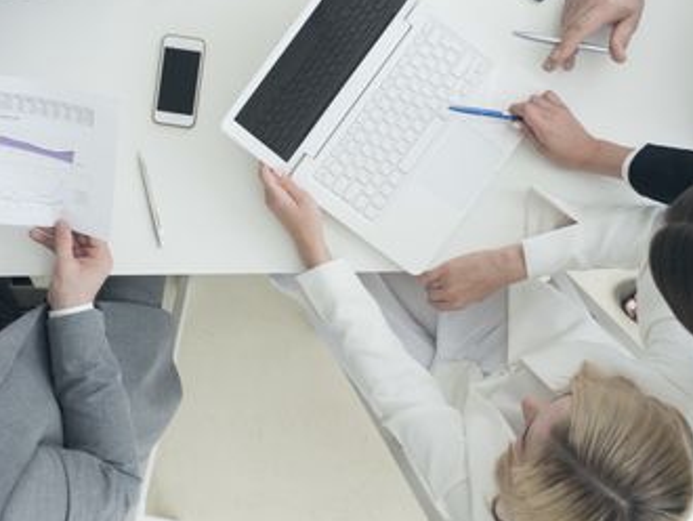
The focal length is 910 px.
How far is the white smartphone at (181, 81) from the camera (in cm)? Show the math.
Opposite edges: (184, 35), (173, 127)
Actual size parallel to the image plane ≈ 11.5 cm
Apparent size = √((184 − 173)² + (127 − 35)²) = 93 px
Depth = focal length × actual size / apparent size = 910 × 11.5 / 93 = 112.5 cm
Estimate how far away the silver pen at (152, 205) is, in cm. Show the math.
Opposite edges: (139, 152), (161, 247)
Actual size parallel to the image plane ≈ 11.9 cm
Apparent size = √((161 − 139)² + (247 − 152)²) = 98 px
Depth = focal length × actual size / apparent size = 910 × 11.9 / 98 = 110.5 cm
